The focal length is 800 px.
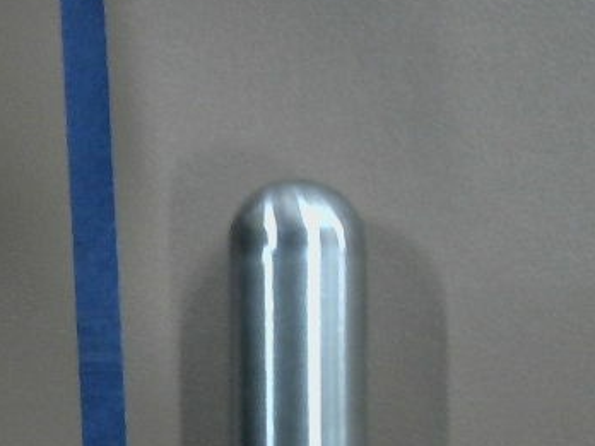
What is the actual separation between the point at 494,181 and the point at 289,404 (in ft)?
0.182

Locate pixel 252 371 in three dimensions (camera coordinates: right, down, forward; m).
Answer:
(-0.008, 0.027, 0.144)

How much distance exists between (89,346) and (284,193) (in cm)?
5.2

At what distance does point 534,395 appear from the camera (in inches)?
5.85

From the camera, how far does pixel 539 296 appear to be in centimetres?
14.9

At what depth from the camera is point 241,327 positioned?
0.480 feet

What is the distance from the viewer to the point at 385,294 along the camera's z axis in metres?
0.152

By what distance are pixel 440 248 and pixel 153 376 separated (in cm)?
6.2

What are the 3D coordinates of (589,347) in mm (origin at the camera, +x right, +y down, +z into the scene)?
(53, 23, 148)

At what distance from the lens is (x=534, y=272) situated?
14.9 centimetres

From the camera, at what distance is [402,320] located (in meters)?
0.152

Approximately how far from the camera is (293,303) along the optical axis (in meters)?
0.143

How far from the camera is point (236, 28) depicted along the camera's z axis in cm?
15.7

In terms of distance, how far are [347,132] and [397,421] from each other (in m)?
0.056

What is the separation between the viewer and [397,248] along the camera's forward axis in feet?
0.498

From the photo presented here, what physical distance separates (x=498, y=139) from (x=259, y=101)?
0.150 ft

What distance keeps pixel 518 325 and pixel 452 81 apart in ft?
0.154

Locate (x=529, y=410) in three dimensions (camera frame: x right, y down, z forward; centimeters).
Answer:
(4.3, 3.5, 14.9)
